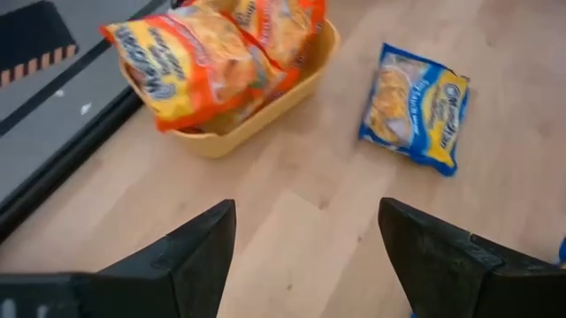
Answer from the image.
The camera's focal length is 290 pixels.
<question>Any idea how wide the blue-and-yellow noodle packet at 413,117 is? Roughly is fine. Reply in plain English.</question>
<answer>For the blue-and-yellow noodle packet at 413,117, the width is 4 in.</answer>
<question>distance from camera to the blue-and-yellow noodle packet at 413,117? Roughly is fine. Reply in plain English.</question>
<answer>In this image, the depth of the blue-and-yellow noodle packet at 413,117 is roughly 12 in.</answer>
